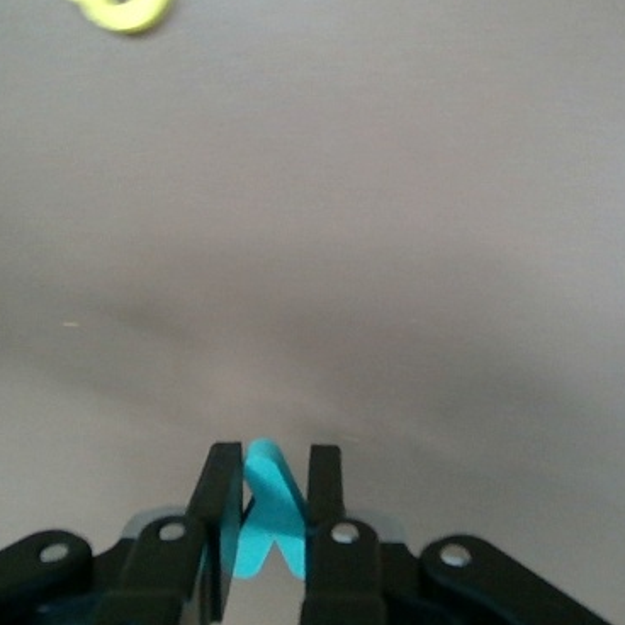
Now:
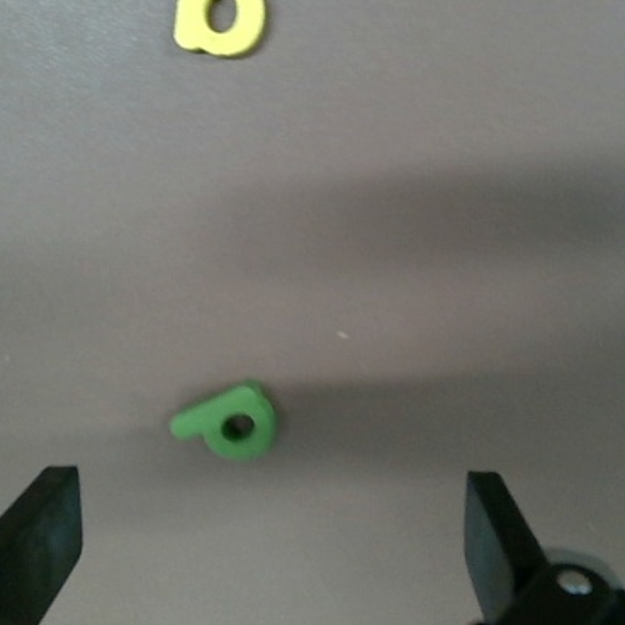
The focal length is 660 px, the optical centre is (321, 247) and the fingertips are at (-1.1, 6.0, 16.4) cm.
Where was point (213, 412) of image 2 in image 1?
out of view
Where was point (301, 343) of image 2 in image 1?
[27, 310]
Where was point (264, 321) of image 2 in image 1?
[5, 272]
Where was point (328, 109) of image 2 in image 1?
[169, 125]
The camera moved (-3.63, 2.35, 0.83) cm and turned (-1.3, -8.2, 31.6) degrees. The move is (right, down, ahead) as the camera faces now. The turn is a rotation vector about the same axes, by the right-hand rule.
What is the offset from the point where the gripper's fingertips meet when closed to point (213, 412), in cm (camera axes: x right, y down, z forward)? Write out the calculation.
Match in image 1: out of view, so can't triangulate
Depth ~ 21.8 cm
Right of the camera = (x - centre x) * depth / focal length = (213 - 321) * 21.8 / 660 = -3.6 cm
Down from the camera = (y - centre y) * depth / focal length = (412 - 247) * 21.8 / 660 = 5.5 cm
From the fingertips = (right, down, depth) - fingertips = (-3.6, 5.5, 21.8) - (-1.1, 6.0, 16.4) = (-2.5, -0.5, 5.4) cm
Would the fingertips close on that exact spot? no
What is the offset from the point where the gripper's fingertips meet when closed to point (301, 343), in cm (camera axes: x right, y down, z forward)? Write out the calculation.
Match in image 1: (27, 310)
Lens distortion: small
Without the rotation = (27, 310) rotated by (1.3, 8.2, -31.6) degrees = (198, 406)
Disparity in x = 198 - 301 = -103 px
Pixels from centre = 198 - 321 = -123 px
Depth = (focal length * move right - pixels from centre * move ahead) / disparity = (660 * (-3.63) - (-123) * 0.83) / (-103) = (-2395.8 - (-102.09)) / (-103) = -2293.71 / (-103) = 22.3 cm
Right of the camera = (x - centre x) * depth / focal length = (301 - 321) * 22.3 / 660 = -0.7 cm
Down from the camera = (y - centre y) * depth / focal length = (343 - 247) * 22.3 / 660 = 3.2 cm
From the fingertips = (right, down, depth) - fingertips = (-0.7, 3.2, 22.3) - (-1.1, 6.0, 16.4) = (0.4, -2.8, 5.9) cm
Would the fingertips close on that exact spot? no
